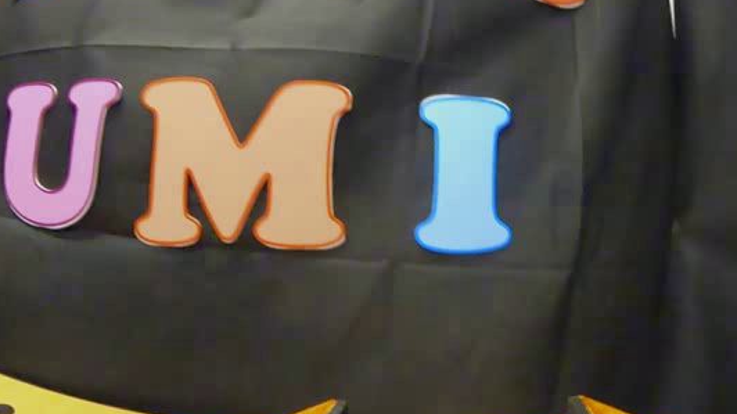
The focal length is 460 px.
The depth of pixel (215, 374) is 30.4 in.
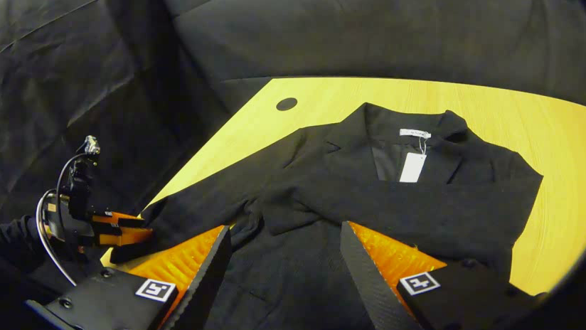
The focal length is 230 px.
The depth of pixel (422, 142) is 12.7 in.
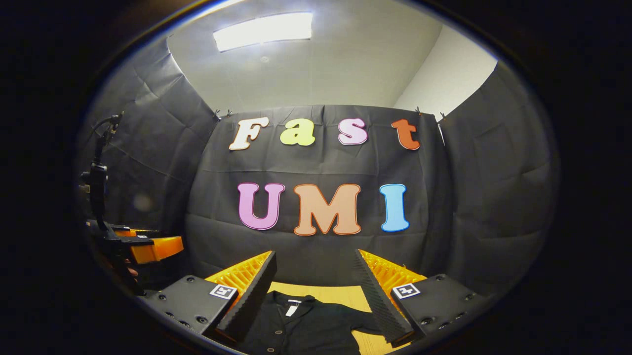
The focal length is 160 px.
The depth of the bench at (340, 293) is 27.7 in.
